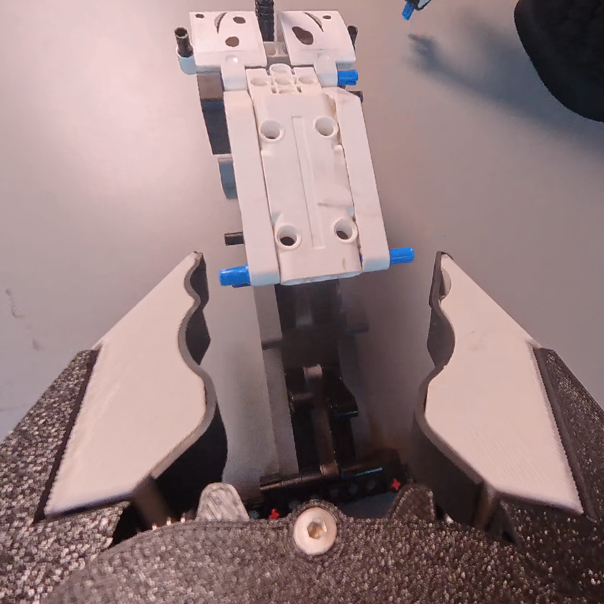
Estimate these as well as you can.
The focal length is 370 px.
If you measured straight from pixel 103,363 to pixel 122,410 with a ruler, what would you get?
=> 1.7cm
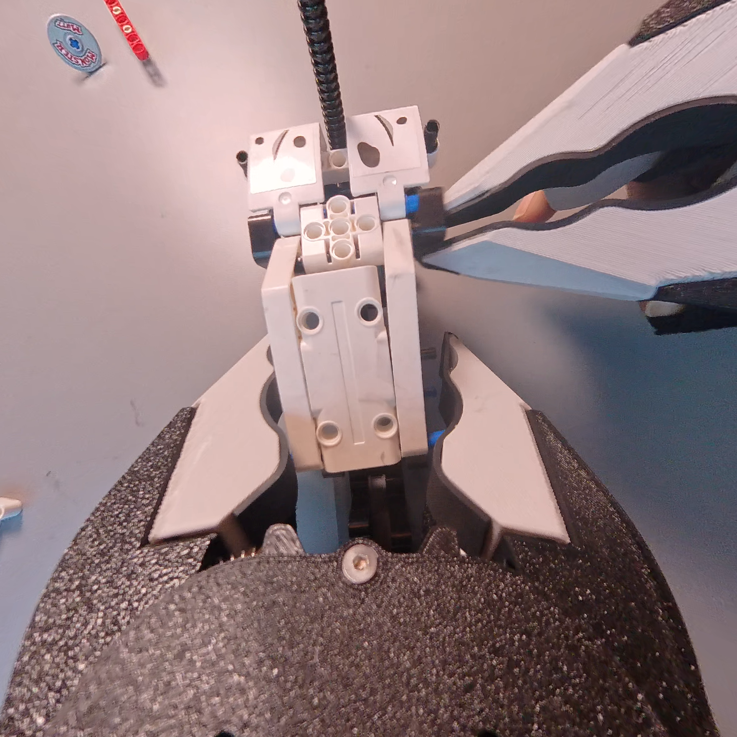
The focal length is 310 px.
If you measured straight from pixel 430,294 to pixel 651,244 with a ruler, what would you get?
=> 9.8cm
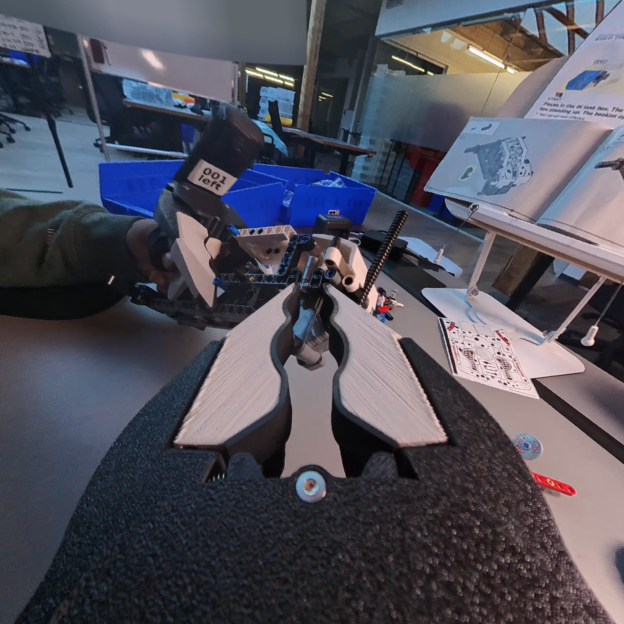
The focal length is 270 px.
If you measured straight from pixel 107,356 to pixel 54,395 with a ruler, what would you get?
=> 5.0cm
